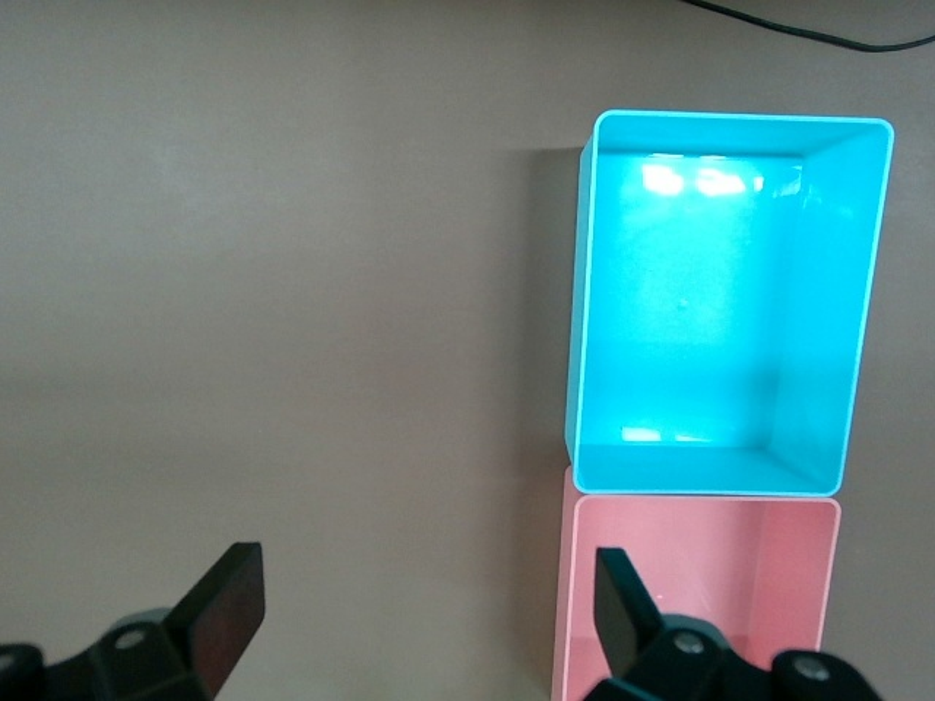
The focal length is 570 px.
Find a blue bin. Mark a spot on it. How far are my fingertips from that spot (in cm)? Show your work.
Where the fingertips would meet: at (433, 558), depth ≈ 16.4 cm
Blue bin: at (725, 249), depth ≈ 56.0 cm
Forward = object depth − fingertip depth = 56.0 − 16.4 = 39.6 cm
Right of the fingertips ≈ 26.4 cm
Down from the fingertips ≈ -16.3 cm
Total distance = √(forward² + right² + down²) = √(39.6² + 26.4² + (-16.3)²) = 50.3 cm
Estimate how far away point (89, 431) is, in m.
0.58
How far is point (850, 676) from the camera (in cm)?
9.4
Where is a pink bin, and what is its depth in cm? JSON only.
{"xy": [741, 562], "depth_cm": 61.4}
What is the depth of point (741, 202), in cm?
55.2
